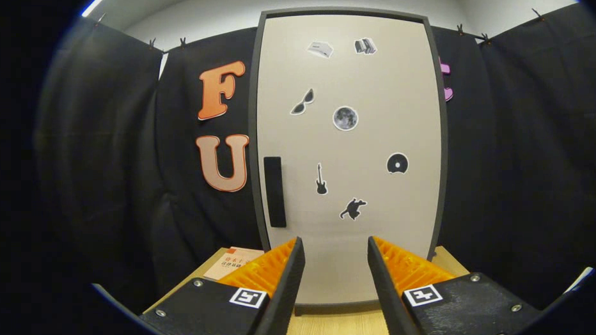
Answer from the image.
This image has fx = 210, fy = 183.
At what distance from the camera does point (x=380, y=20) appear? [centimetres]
29.9cm
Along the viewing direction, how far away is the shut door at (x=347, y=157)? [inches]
13.8in
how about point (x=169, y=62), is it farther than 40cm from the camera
Yes
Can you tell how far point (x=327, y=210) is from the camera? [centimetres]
36.8cm
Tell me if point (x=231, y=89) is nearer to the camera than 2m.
Yes
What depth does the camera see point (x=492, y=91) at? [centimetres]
63.9cm
